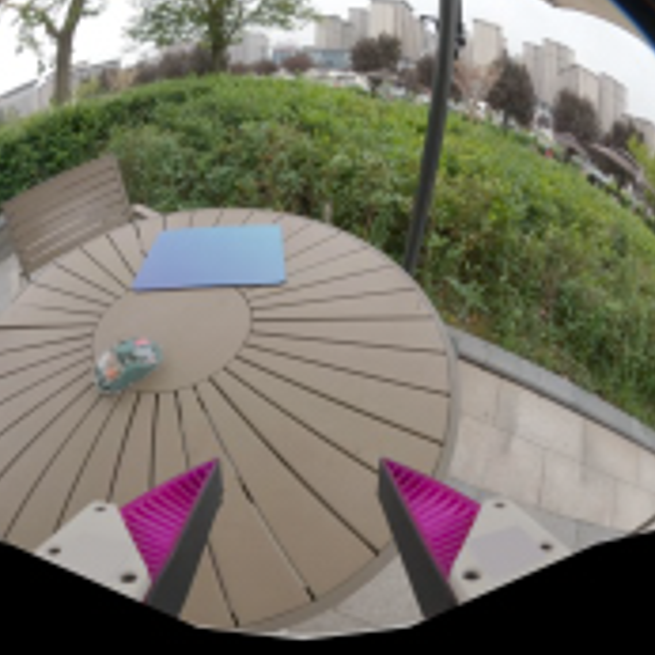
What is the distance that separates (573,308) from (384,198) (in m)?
1.16

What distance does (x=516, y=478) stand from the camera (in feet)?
3.55

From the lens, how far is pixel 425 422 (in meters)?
0.36

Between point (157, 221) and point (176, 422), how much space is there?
1.757 feet

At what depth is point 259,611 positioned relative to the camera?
19.4 cm

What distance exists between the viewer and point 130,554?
2.53 inches

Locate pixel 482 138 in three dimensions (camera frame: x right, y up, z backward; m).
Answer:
(0.777, 0.929, -1.292)

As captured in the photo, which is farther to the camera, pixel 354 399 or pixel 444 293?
pixel 444 293

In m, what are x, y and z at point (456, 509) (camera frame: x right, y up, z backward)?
(0.050, -0.067, -0.104)

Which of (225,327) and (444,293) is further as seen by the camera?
(444,293)

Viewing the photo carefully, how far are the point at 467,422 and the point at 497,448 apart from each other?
7.24 inches

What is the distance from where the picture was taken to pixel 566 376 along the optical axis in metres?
1.48

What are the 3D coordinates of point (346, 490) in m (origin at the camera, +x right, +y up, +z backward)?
(0.020, -0.157, -0.294)

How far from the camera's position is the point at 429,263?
5.327 ft

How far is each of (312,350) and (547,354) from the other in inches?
64.33

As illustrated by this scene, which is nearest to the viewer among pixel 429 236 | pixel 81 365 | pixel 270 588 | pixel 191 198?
pixel 270 588

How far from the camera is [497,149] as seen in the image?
4.172ft

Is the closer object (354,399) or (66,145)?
(354,399)

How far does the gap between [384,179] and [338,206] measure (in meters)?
0.32

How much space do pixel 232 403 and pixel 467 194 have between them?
154.9 centimetres

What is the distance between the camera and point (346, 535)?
259mm

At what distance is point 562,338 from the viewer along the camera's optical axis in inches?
57.29

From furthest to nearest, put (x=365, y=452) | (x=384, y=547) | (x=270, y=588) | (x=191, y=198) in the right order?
(x=191, y=198), (x=365, y=452), (x=384, y=547), (x=270, y=588)
